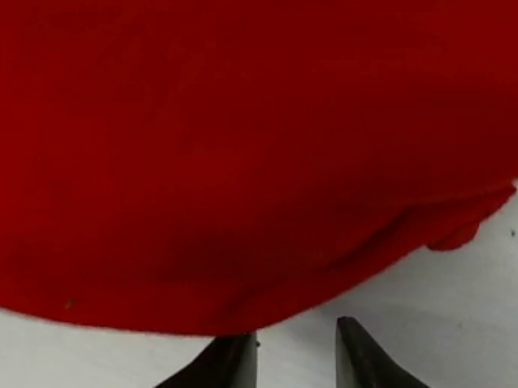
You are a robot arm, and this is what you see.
Give the lateral move that would center the gripper on the red cloth seen at 176,112. Reply in plain English.
About 0.027 m left, I think.
